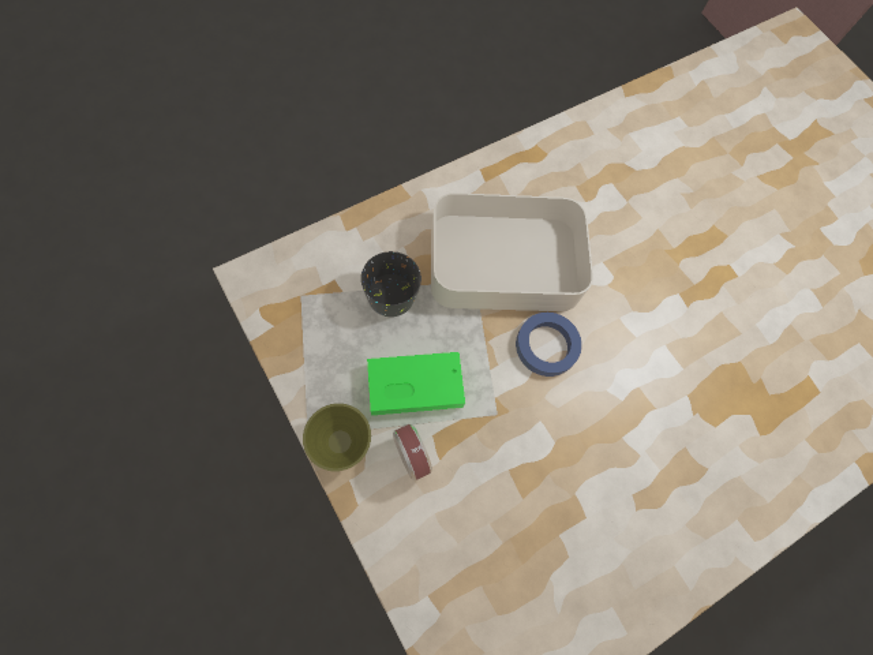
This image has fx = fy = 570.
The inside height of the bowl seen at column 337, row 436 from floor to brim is 49 millimetres.
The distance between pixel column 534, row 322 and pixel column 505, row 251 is 159 millimetres.
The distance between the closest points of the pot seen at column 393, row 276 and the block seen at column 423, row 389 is 81 millimetres.
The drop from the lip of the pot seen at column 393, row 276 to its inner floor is 69 millimetres.
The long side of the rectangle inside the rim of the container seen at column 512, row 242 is 276 millimetres.
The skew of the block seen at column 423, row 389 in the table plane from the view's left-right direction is 6 degrees.
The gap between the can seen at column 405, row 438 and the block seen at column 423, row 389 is 29 millimetres.
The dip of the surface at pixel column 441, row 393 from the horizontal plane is 0 degrees.
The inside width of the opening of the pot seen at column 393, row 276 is 100 millimetres.
